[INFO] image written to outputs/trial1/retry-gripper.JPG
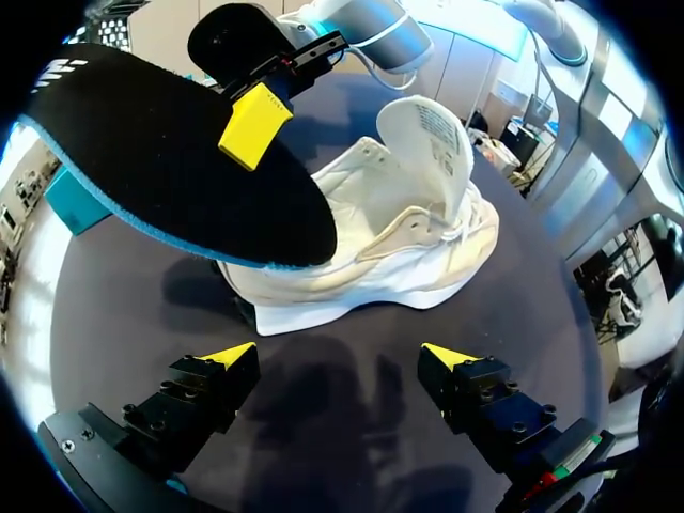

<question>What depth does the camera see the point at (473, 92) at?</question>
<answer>171.4 cm.</answer>
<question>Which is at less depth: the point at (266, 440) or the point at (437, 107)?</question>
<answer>The point at (437, 107).</answer>
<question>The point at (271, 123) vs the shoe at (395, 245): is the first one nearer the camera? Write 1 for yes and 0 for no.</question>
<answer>1</answer>
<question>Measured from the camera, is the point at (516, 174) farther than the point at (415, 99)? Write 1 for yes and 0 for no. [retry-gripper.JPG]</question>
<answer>1</answer>
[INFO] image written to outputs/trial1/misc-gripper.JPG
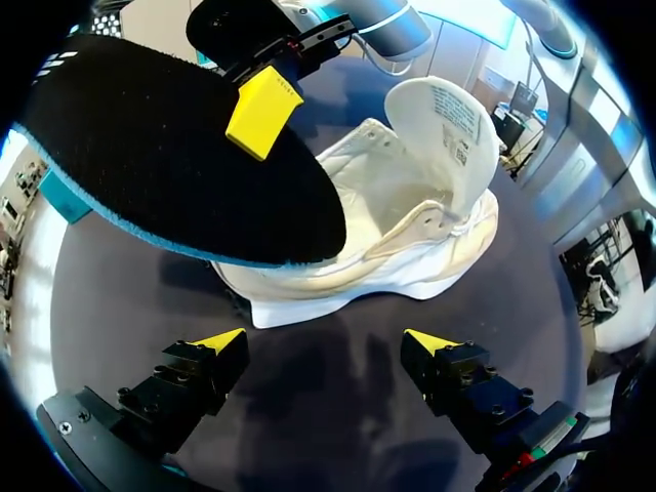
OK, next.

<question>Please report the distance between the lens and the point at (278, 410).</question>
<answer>14.0 cm.</answer>
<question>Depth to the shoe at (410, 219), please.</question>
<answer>9.7 cm.</answer>
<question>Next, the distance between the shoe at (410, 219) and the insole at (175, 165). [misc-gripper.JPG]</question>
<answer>9.7 cm.</answer>
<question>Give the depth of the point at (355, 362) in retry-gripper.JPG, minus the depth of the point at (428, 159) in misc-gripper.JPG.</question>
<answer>5.4 cm.</answer>
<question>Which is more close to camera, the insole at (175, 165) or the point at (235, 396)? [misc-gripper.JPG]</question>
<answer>The insole at (175, 165).</answer>
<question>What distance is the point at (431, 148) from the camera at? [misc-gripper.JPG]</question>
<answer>11.7 cm.</answer>
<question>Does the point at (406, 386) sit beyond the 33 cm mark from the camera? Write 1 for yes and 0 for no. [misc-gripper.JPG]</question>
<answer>0</answer>
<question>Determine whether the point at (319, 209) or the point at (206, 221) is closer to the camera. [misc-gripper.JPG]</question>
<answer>The point at (206, 221).</answer>
